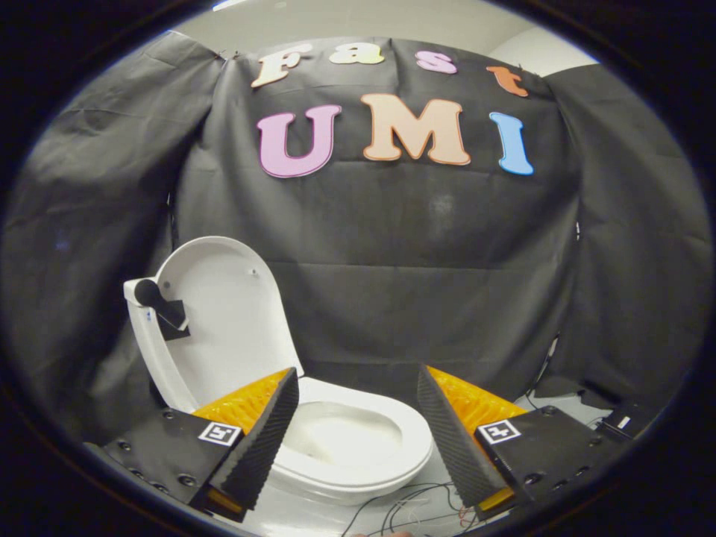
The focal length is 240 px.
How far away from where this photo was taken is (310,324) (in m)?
0.752

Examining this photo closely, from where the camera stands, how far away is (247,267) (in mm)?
520

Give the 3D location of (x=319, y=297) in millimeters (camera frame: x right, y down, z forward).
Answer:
(-120, 101, 747)

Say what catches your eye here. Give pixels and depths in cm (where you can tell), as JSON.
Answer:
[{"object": "small white toilet", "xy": [358, 447]}, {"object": "bracket", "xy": [157, 302], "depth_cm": 28.9}, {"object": "cloth wall", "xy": [403, 283], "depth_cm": 73.9}, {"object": "small dark box", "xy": [622, 422]}]

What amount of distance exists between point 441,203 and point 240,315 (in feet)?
2.152

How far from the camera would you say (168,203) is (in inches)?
27.46

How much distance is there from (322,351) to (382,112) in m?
0.917

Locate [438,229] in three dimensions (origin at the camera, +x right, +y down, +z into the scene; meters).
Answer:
(0.246, -0.140, 0.716)

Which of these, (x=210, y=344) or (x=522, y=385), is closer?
(x=210, y=344)

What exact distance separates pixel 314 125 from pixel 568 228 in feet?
3.473

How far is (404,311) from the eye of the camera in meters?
0.743

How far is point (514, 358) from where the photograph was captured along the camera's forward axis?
2.403ft

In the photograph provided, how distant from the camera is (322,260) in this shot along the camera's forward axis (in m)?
0.742

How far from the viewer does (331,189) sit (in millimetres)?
713

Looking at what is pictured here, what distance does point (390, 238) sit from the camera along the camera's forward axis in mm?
727

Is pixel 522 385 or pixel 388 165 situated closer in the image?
pixel 388 165

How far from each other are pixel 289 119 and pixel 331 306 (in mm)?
755
